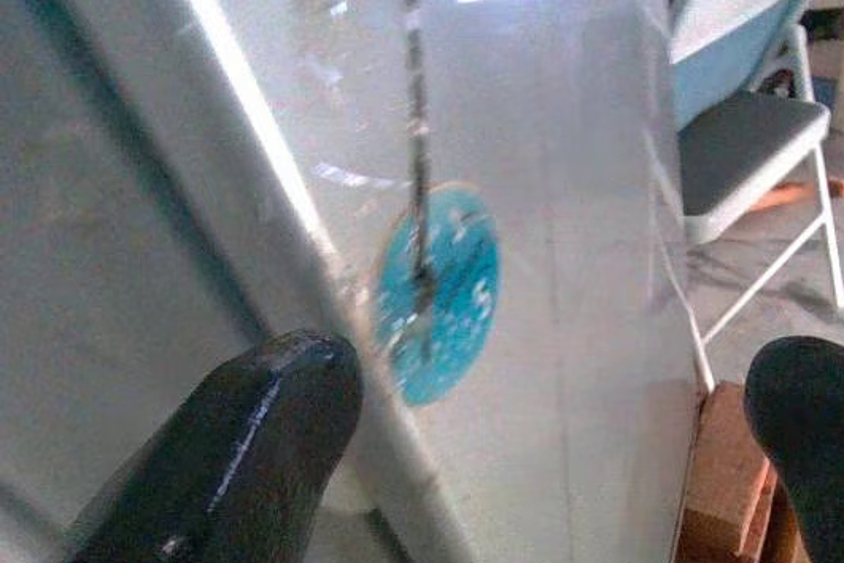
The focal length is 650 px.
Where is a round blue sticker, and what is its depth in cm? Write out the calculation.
Pixel: (433, 350)
Endpoints: (437, 190), (437, 398)
Apparent size = 398 - 190 = 208 px
Actual size ~ 7.2 cm
Depth = focal length * actual size / apparent size = 650 * 7.2 / 208 = 22.5 cm
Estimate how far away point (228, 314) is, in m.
0.178
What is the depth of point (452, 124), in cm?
21.8
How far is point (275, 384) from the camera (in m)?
0.075
